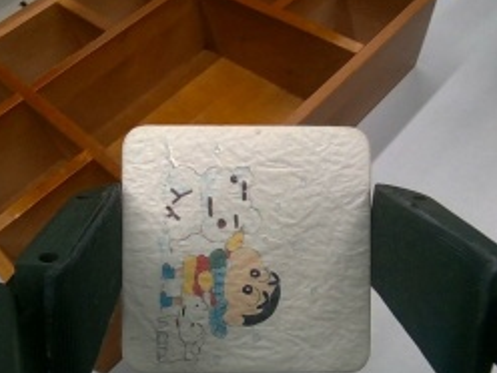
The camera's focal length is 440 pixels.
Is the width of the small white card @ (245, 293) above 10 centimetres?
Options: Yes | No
No
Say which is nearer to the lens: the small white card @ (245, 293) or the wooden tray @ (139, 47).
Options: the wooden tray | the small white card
the small white card
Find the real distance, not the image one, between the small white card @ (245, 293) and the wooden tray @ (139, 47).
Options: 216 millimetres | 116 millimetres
216 millimetres
